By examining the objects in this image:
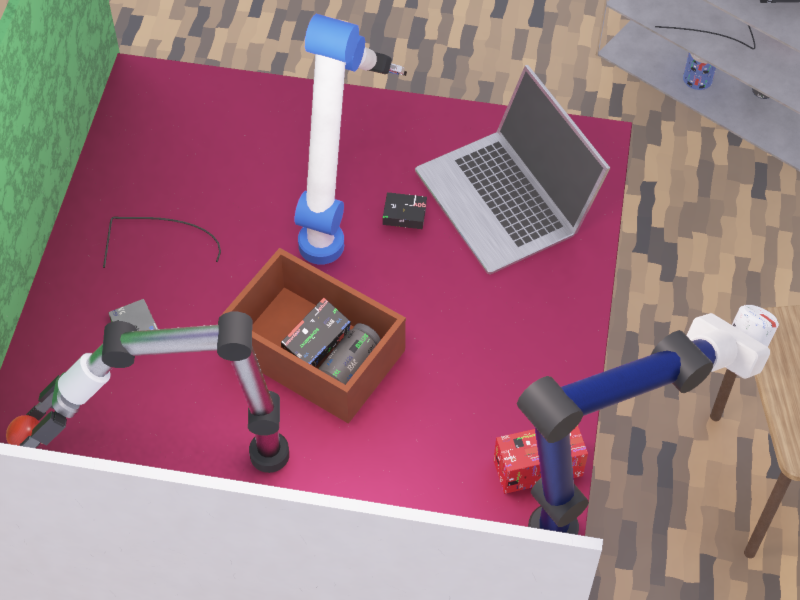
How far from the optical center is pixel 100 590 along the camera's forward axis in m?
2.98

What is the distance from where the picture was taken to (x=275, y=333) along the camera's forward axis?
10.043ft

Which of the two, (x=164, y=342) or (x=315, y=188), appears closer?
(x=164, y=342)

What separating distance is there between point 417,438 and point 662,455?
43.75 inches

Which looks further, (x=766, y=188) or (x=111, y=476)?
(x=766, y=188)

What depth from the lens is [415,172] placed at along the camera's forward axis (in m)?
3.29

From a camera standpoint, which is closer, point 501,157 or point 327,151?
point 327,151

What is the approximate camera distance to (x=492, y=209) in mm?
3225

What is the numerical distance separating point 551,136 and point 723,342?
30.52 inches

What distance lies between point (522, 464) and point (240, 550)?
536mm

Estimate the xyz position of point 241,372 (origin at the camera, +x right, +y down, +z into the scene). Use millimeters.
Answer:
(-271, 124, 2611)

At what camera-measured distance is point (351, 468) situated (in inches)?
114.07

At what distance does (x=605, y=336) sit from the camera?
3066 millimetres

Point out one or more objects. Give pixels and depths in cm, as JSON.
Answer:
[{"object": "jar", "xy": [350, 353], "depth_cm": 295.7}, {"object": "box", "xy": [317, 333], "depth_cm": 291.9}]

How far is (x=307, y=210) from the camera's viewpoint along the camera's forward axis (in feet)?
10.02

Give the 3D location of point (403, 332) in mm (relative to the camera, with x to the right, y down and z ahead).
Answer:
(7, 63, 2977)

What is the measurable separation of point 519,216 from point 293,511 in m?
0.96

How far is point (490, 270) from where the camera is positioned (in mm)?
3139
